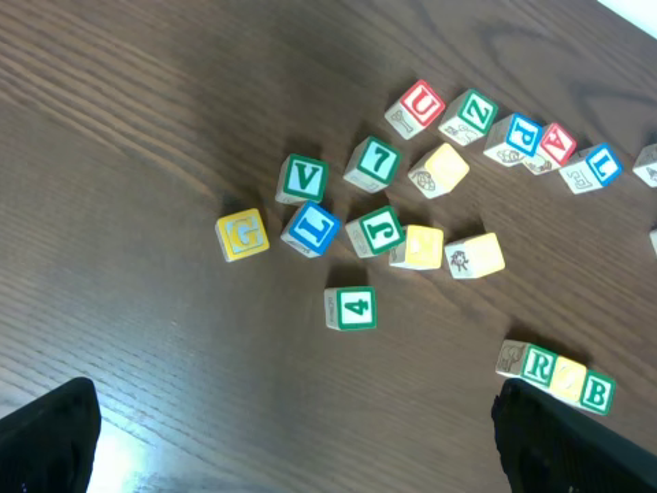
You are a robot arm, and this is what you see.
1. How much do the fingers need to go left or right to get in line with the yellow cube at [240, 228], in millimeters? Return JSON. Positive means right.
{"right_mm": -37}
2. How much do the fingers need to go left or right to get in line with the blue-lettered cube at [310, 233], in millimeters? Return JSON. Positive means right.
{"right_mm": 12}
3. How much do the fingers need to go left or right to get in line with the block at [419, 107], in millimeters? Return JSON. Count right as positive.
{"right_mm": 100}
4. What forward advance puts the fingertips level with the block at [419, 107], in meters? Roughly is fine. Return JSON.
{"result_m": 0.29}
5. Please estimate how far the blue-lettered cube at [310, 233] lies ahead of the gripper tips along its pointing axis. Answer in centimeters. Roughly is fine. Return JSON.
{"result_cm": 22}
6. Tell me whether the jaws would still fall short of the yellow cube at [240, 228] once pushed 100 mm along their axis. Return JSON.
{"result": true}
